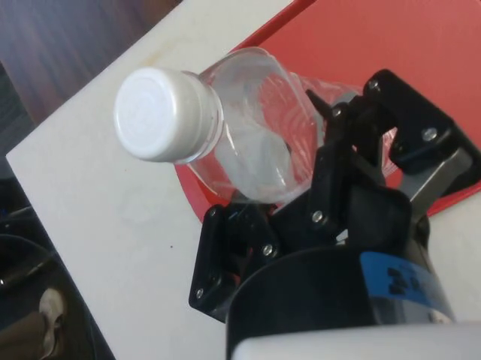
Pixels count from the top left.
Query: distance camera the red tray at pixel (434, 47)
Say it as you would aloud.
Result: Forty-five centimetres.
